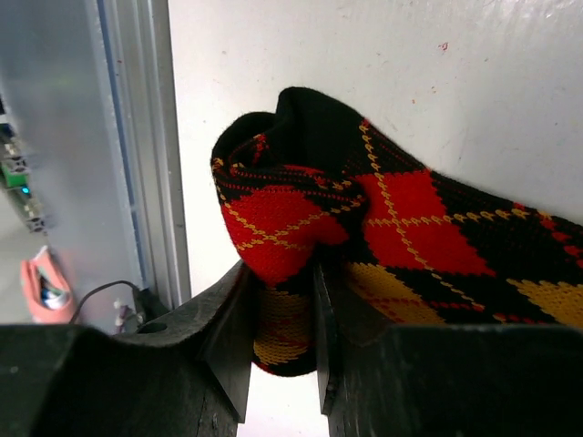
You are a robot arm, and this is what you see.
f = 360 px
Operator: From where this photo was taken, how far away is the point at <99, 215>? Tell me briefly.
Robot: The depth is 389 millimeters.
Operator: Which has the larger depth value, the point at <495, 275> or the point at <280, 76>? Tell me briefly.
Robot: The point at <280, 76> is farther.
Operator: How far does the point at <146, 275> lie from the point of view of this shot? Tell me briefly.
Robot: Close to 340 millimeters.
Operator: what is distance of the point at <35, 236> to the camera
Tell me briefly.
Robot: The point at <35, 236> sits about 773 millimeters away.
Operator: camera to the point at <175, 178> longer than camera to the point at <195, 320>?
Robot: Yes.
